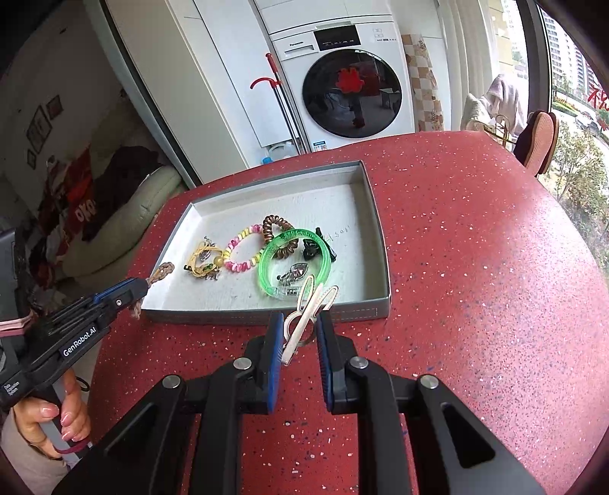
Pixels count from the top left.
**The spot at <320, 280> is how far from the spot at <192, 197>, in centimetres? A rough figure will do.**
Approximately 40 cm.

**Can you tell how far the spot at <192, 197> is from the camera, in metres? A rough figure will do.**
Roughly 0.47 m from the viewpoint.

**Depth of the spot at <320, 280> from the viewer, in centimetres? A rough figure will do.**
Depth: 21 cm.

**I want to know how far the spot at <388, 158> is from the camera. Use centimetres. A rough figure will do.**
Roughly 34 cm.

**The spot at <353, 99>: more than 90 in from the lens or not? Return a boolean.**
False

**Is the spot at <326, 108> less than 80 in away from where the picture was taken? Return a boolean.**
True

